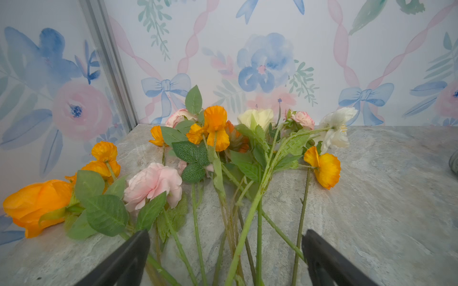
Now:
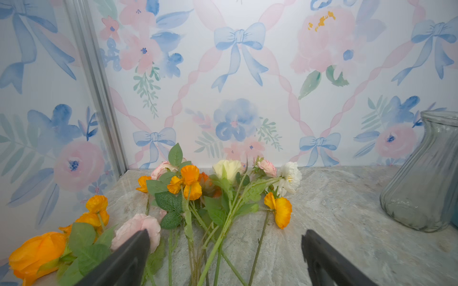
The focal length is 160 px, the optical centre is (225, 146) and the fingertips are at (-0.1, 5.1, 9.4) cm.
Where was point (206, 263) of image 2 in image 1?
[245, 223]
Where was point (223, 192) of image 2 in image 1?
[255, 144]
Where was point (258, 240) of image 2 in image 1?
[300, 200]
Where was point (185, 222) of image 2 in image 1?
[214, 174]
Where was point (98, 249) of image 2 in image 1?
[109, 200]
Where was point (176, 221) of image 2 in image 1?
[199, 174]
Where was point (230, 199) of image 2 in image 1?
[266, 151]
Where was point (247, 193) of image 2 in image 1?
[286, 146]
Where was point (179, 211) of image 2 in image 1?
[202, 164]
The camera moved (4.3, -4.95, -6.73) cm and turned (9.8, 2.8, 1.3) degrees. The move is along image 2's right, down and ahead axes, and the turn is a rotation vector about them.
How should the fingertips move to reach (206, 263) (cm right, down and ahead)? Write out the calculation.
In image 1: (245, 223)
Lens distortion: small
With the camera's turn undone = (245, 223) rotated by (-9.8, -2.8, -1.3) degrees = (241, 259)
Disparity in x = 241 - 206 = 35 px
Pixels from centre = 241 - 225 = 16 px
Depth = (focal length × move right - pixels from centre × move ahead) / disparity = (160 × 4.3 - 16 × (-6.73)) / 35 = (688 - (-107.68)) / 35 = 795.68 / 35 = 22.7 cm
Right of the camera ≈ -2.6 cm
Down from the camera ≈ 15.5 cm
Offset = (right, down, depth) - fingertips = (-2.6, 15.5, 22.7) - (-0.1, 5.1, 9.4) = (-2.5, 10.4, 13.3) cm
Would the fingertips close on that exact spot? no
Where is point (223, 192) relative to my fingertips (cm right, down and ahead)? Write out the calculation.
In image 1: (255, 144)
Lens distortion: small
With the camera's turn undone = (255, 144) rotated by (-9.8, -2.8, -1.3) degrees = (248, 171)
Disparity in x = 248 - 223 = 25 px
Pixels from centre = 248 - 225 = 23 px
Depth = (focal length × move right - pixels from centre × move ahead) / disparity = (160 × 4.3 - 23 × (-6.73)) / 25 = (688 - (-154.79)) / 25 = 842.79 / 25 = 33.7 cm
Right of the camera ≈ -0.4 cm
Down from the camera ≈ 9.1 cm
Offset = (right, down, depth) - fingertips = (-0.4, 9.1, 33.7) - (-0.1, 5.1, 9.4) = (-0.3, 4.0, 24.3) cm
Would the fingertips close on that exact spot? no
